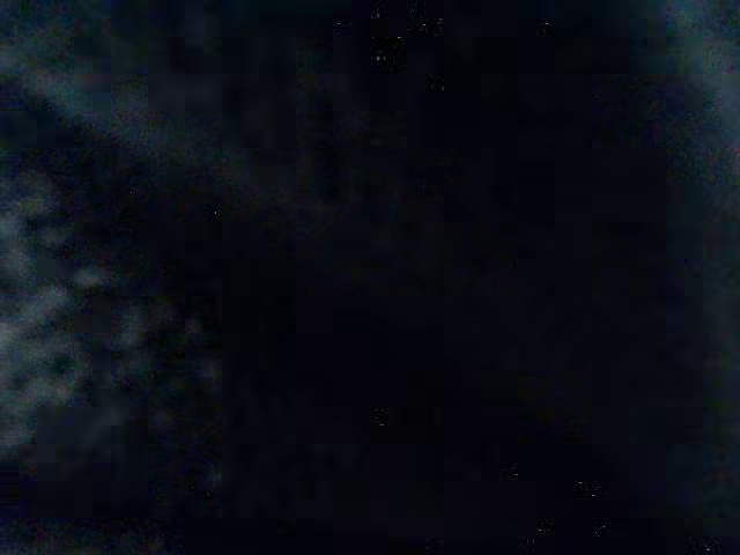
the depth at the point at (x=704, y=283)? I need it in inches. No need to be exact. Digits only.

4

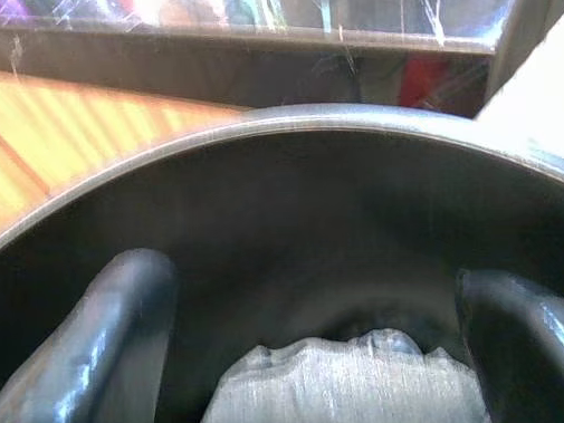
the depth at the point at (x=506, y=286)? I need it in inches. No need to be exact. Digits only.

3

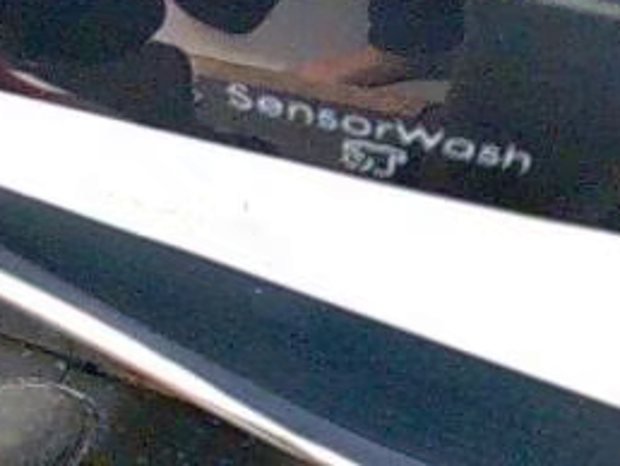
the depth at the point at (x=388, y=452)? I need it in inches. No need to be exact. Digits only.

6

